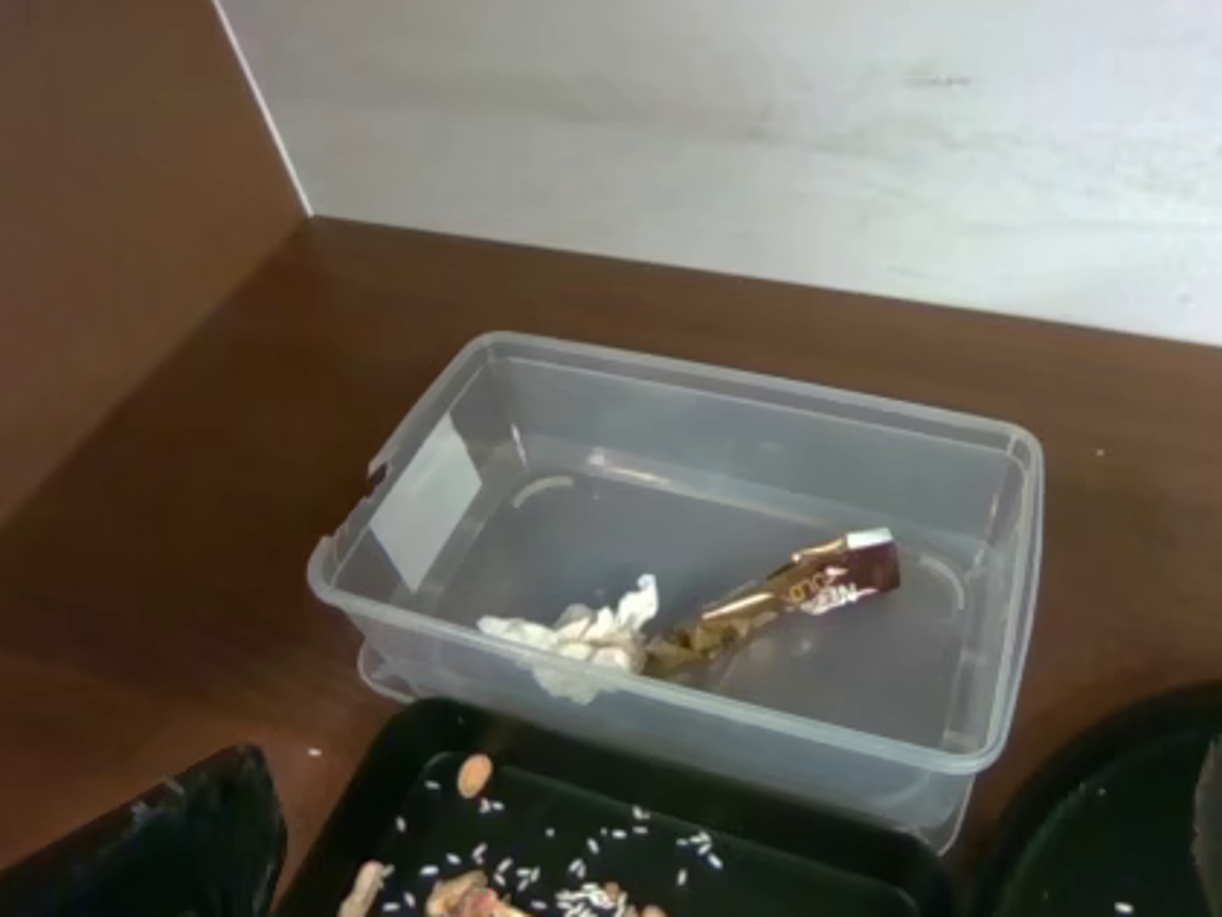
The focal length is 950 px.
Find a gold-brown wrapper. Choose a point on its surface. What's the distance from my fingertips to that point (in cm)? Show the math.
Where the fingertips would meet: at (735, 794), depth ≈ 9.5 cm
Gold-brown wrapper: at (837, 573), depth ≈ 50.0 cm
Forward = object depth − fingertip depth = 50.0 − 9.5 = 40.5 cm
Right of the fingertips ≈ 5.0 cm
Down from the fingertips ≈ 2.6 cm
Distance = √(forward² + right² + down²) = √(40.5² + 5.0² + 2.6²) = 40.9 cm
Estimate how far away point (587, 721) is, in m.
0.440
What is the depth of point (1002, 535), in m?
0.483
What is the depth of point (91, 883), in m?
0.068
